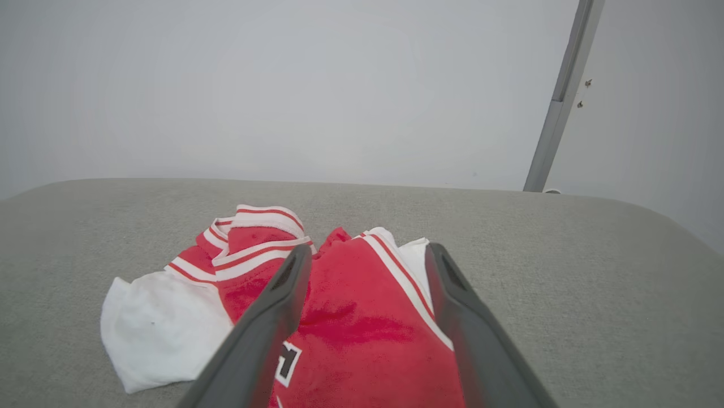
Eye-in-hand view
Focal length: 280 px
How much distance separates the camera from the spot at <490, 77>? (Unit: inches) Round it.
19 inches
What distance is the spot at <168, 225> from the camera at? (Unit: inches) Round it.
14 inches
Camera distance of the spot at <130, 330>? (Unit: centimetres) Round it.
19 centimetres
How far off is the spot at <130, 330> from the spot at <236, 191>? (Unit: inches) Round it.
10 inches
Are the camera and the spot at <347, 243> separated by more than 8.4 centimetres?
yes
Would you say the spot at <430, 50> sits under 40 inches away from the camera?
yes
